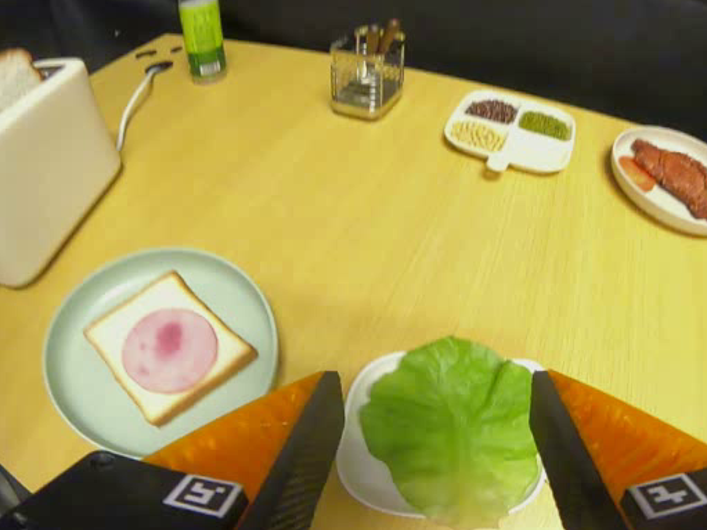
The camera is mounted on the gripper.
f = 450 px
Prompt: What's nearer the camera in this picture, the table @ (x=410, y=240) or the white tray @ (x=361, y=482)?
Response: The white tray

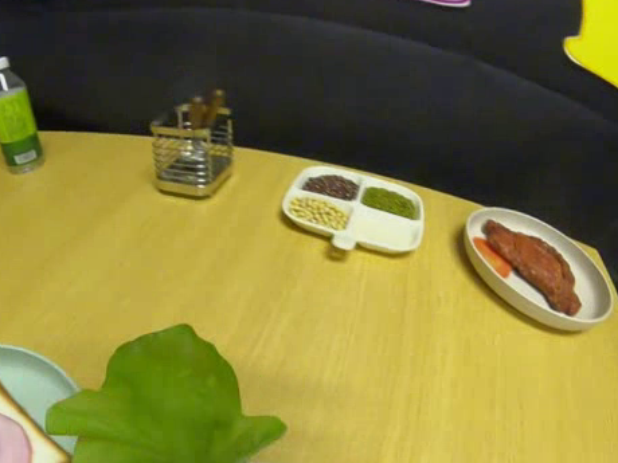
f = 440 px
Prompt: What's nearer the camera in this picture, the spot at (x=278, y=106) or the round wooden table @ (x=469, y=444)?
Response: The round wooden table @ (x=469, y=444)

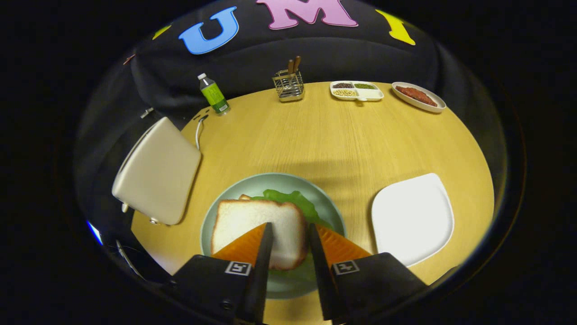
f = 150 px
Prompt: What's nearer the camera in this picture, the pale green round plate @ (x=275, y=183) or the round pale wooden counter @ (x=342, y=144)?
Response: The pale green round plate

